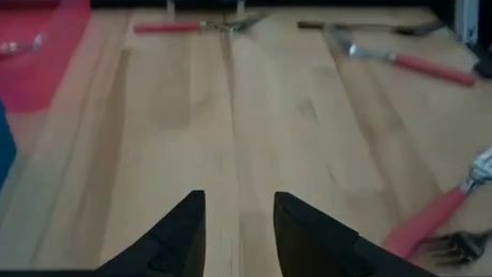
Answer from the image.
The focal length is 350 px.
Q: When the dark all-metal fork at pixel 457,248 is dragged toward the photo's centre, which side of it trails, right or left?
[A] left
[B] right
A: B
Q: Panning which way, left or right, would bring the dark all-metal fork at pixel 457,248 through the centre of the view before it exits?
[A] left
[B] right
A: B
